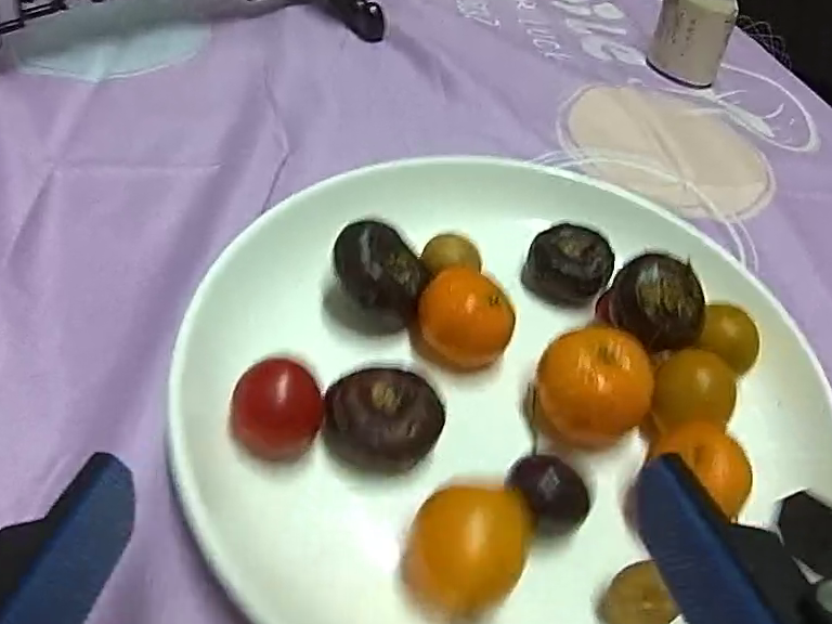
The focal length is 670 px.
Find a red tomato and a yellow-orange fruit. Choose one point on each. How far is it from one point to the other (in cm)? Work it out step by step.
Red tomato: pixel (277, 406), depth ~ 20.4 cm
Yellow-orange fruit: pixel (467, 547), depth ~ 17.2 cm
Gap across the image ~ 6.6 cm
Depth gap = 20.4 - 17.2 = 3.2 cm
Total distance = sqrt(gap across the image**2 + depth gap**2) = sqrt(6.6**2 + 3.2**2) = 7.3 cm
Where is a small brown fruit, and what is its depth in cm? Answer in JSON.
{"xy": [638, 596], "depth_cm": 17.6}
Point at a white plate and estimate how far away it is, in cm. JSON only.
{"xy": [806, 410], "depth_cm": 23.1}
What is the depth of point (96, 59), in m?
0.436
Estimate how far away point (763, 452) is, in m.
0.236
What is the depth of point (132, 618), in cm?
17.2
